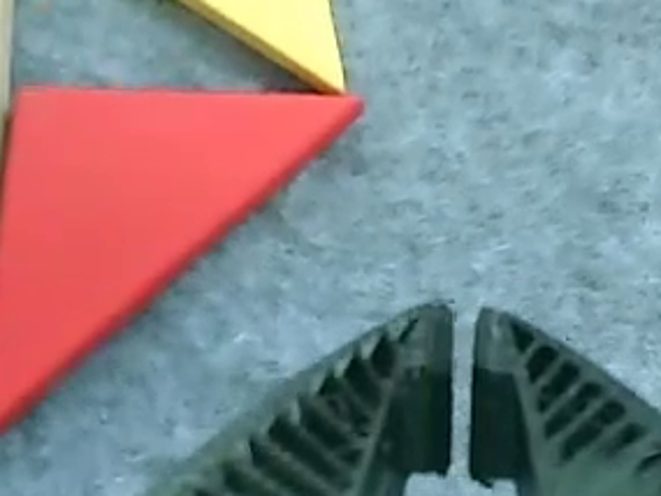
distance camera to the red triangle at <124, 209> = 21.4 cm.
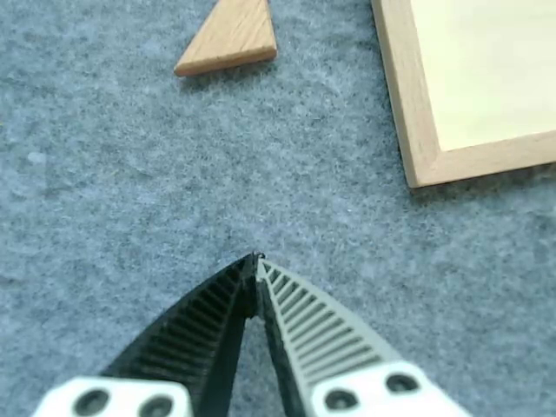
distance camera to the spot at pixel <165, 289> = 13.2 cm.
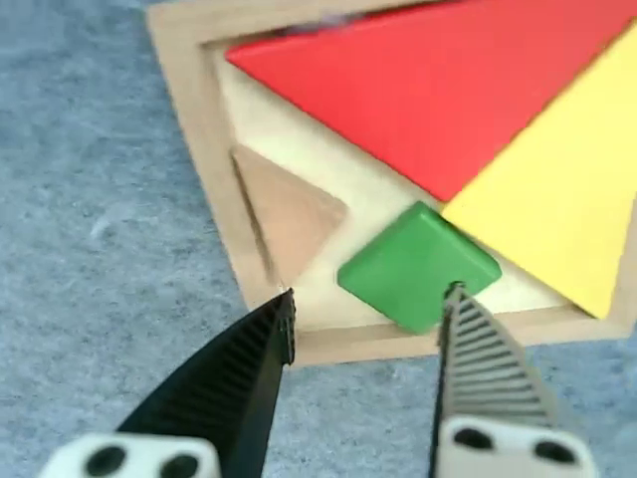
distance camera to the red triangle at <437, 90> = 10.5 cm.
